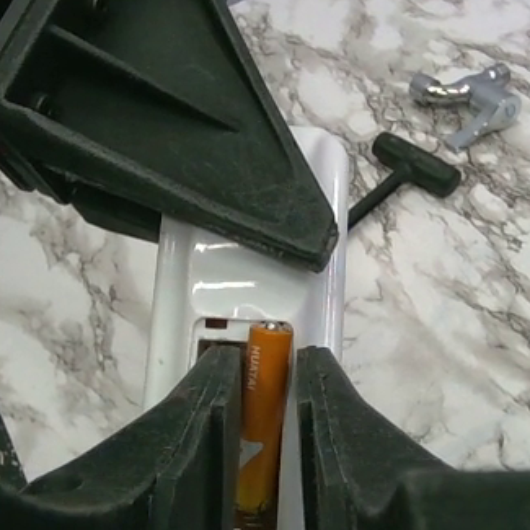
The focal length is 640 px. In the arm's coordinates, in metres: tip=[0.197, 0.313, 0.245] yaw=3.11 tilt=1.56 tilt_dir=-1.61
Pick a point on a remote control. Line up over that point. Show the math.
Remote control: at (219, 276)
Where the gripper would land: (270, 363)
Gap right in the image ≈ -0.012 m
Gap up in the image ≈ 0.022 m
Image right, in the arm's axes = (cos(yaw), sin(yaw)) = (cos(3.11), sin(3.11)) = (-1.000, 0.032)
Image up, in the arm's axes = (-sin(yaw), cos(yaw)) = (-0.032, -1.000)
Move = gap right × image right + gap up × image up = -0.012 × (-1.000, 0.032) + 0.022 × (-0.032, -1.000) = (0.011, -0.022) m
New position = tip + move = (0.197, 0.313) + (0.011, -0.022) = (0.208, 0.291) m
Length of the move = √(0.011² + (-0.022)²) = 0.025 m
Lined up already (within 0.02 m)? 0.025 ≥ 0.02, so no
